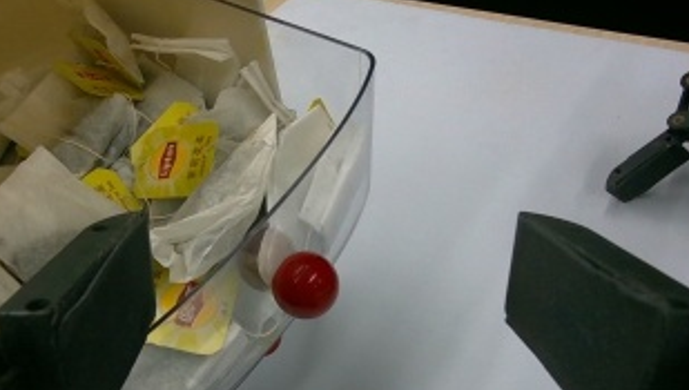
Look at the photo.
1. Where along the depth axis is the white tabletop at (x=493, y=105), counting from the camera? A rough figure will do.
15 inches
2. What distance separates point (x=658, y=52) from point (x=558, y=154)? A rough figure will do.
5 inches
3. does point (x=658, y=52) exceed 11 inches in distance from the camera
yes
4. Is point (x=215, y=76) farther from the camera than point (x=400, y=226), or is it the other way around?
point (x=400, y=226)
5. From where this photo was taken, how far away is point (x=658, y=235)? A rough figure will do.
11 inches
6. Work out how far point (x=453, y=373) is from the camera's viewpoint. A rough figure will do.
10 inches
7. Need to know the nearer one: point (x=558, y=154) or point (x=685, y=373).
point (x=685, y=373)
8. What distance separates the white tabletop at (x=493, y=105) from point (x=658, y=235)? A rough figure will do.
5 inches
